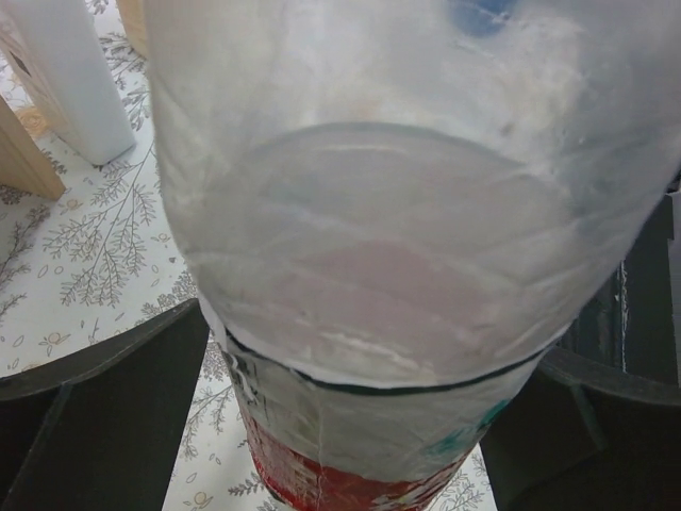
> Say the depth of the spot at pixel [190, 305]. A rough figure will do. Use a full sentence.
In this image, the depth of the spot at pixel [190, 305] is roughly 14 cm.
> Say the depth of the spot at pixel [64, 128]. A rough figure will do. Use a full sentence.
In this image, the depth of the spot at pixel [64, 128] is roughly 34 cm.
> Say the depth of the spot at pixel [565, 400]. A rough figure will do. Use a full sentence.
In this image, the depth of the spot at pixel [565, 400] is roughly 8 cm.
